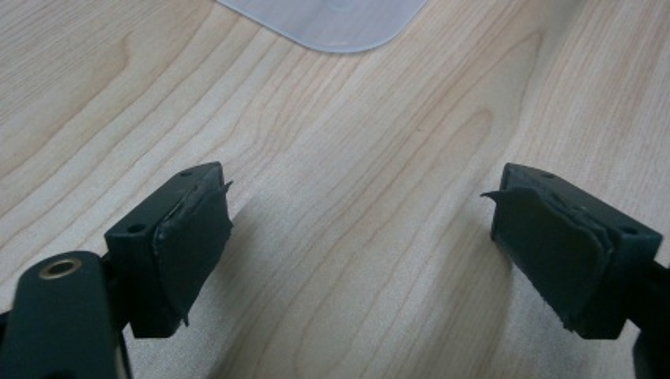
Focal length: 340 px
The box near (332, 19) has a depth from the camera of 5.5 inches.
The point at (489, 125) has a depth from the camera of 4.7 inches.
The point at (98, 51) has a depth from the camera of 5.2 inches.
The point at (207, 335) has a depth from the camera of 3.5 inches.
